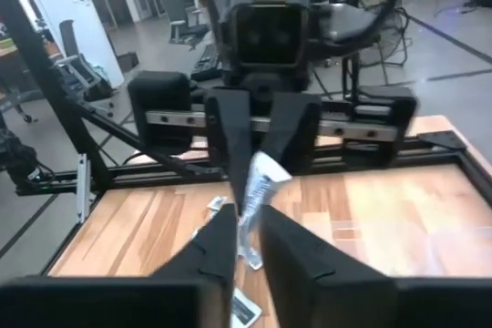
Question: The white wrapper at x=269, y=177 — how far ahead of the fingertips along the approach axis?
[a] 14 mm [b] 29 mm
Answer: b

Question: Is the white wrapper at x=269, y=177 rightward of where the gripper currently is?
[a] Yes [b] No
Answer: a

